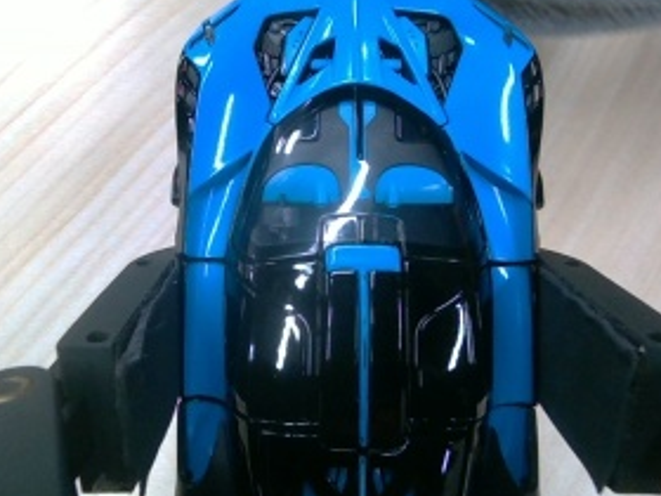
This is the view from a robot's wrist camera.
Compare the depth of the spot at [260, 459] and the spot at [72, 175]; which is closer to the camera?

The spot at [260, 459].

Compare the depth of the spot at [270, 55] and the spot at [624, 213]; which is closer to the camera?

The spot at [270, 55].

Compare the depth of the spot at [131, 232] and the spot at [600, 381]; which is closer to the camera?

The spot at [600, 381].

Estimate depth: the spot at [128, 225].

158 mm.

